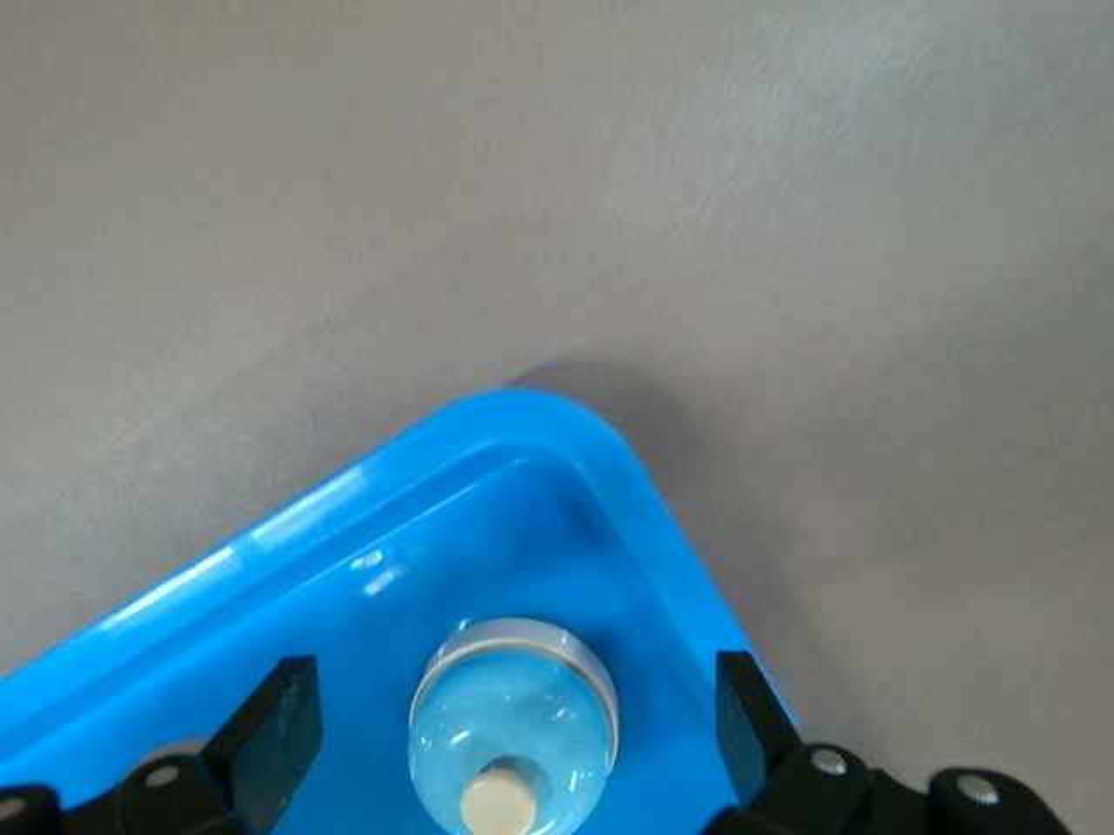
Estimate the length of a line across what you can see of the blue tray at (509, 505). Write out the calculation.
Actual span ≈ 16.2 cm
Opposite edges: (115, 613), (728, 613)
Span in pixels = 728 - 115 = 613 px
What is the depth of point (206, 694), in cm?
21.6
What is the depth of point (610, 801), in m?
0.218
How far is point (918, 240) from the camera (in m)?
0.186
